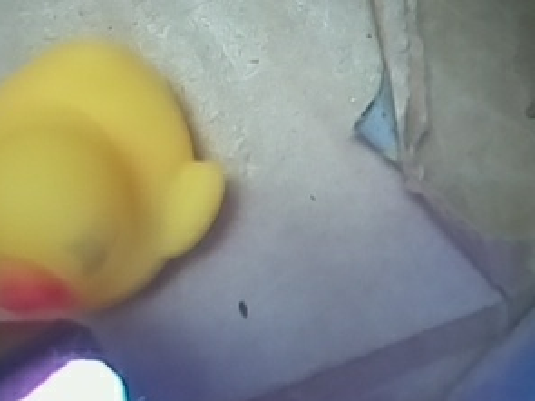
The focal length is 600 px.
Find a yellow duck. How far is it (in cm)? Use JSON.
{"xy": [73, 185], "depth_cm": 7.1}
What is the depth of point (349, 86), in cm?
9.0
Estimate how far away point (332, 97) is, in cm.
9.0
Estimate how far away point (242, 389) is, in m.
0.09
